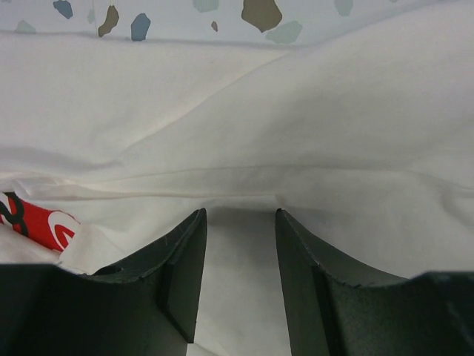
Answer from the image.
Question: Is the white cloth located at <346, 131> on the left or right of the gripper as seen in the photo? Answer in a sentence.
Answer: For the white cloth located at <346, 131>, it's right.

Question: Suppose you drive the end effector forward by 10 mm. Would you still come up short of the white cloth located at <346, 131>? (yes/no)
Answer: Yes

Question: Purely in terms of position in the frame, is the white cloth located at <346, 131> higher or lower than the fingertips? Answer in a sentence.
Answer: The white cloth located at <346, 131> is higher in the frame.

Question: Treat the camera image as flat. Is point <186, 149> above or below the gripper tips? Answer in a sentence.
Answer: In the camera image, point <186, 149> is above the gripper tips.

